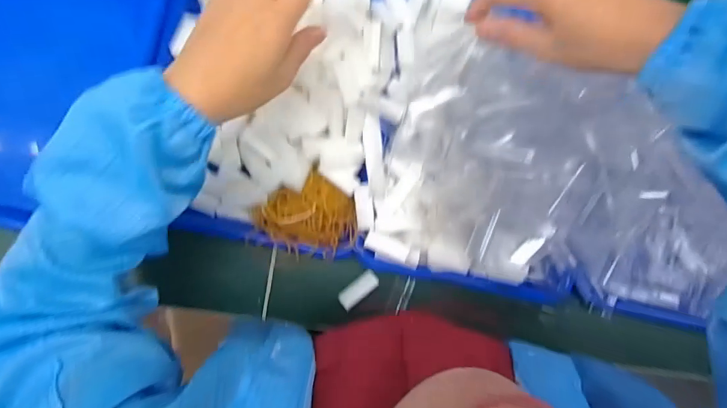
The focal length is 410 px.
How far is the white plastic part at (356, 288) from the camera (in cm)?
45.4
